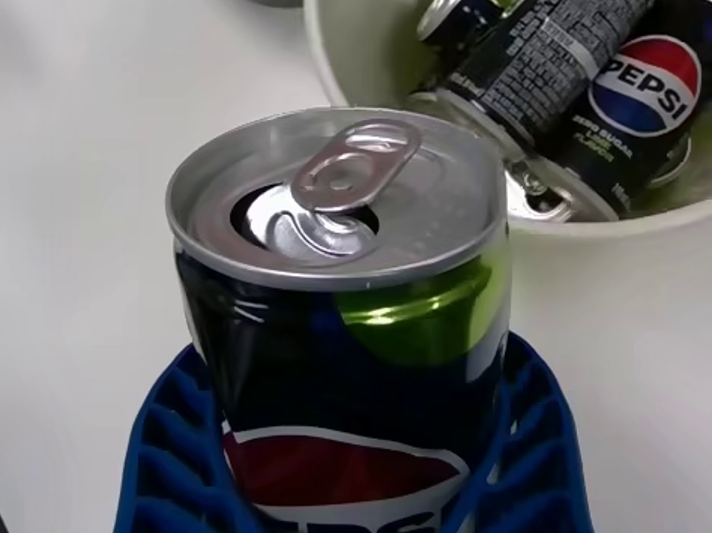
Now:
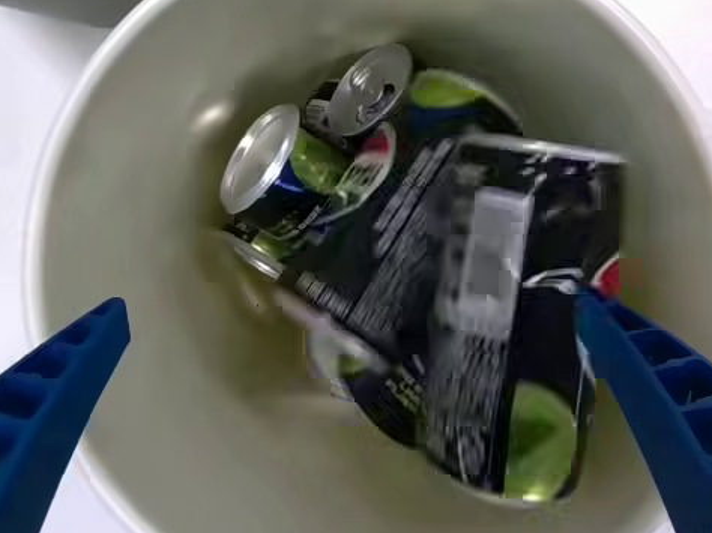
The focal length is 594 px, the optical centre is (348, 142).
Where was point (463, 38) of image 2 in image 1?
out of view
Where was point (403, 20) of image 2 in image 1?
out of view
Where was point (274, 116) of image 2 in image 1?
out of view
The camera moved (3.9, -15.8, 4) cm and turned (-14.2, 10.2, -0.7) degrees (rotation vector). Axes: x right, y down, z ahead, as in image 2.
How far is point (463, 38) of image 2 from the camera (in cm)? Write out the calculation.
In image 1: out of view, so can't triangulate
Depth by eye ≈ 24.0 cm
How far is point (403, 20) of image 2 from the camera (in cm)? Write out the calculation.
In image 1: out of view, so can't triangulate
Depth by eye ≈ 24.5 cm
